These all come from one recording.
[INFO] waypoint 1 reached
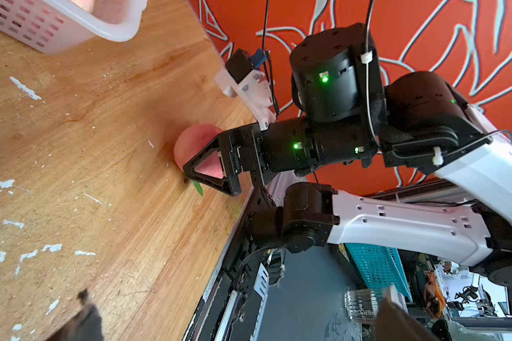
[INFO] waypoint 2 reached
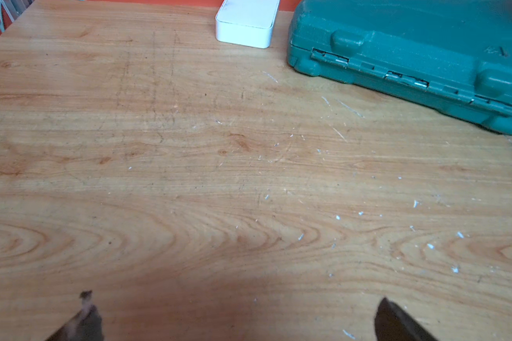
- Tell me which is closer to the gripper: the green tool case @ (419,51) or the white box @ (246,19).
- The green tool case.
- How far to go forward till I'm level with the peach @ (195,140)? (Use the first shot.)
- 259 mm.
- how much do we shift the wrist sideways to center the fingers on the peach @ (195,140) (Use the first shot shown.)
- Left 44 mm.
